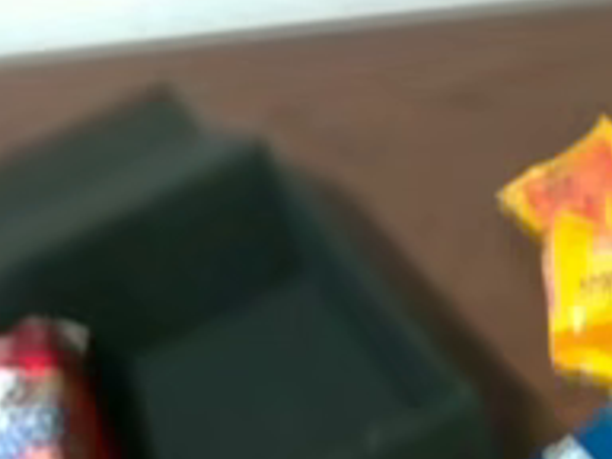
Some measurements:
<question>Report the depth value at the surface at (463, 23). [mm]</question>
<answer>663 mm</answer>
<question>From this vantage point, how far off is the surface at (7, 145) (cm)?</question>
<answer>69.5 cm</answer>
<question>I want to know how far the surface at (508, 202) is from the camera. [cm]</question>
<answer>49.5 cm</answer>
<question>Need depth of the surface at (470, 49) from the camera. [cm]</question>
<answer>63.8 cm</answer>
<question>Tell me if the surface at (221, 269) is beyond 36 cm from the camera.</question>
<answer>yes</answer>
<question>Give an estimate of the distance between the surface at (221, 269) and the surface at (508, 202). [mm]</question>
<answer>141 mm</answer>
